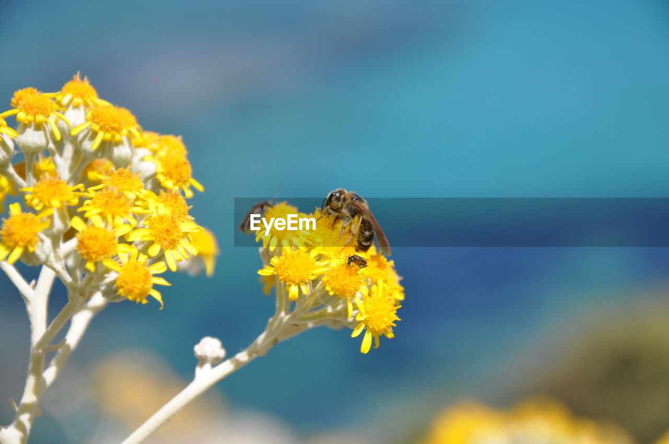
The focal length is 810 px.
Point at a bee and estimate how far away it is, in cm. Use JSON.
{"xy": [356, 217], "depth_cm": 15.5}
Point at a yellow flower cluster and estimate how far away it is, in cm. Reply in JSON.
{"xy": [331, 274], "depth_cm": 13.5}
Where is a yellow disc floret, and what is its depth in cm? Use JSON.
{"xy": [166, 236], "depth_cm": 13.3}
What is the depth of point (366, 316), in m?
0.137
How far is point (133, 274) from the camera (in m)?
0.126
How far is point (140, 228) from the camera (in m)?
0.134
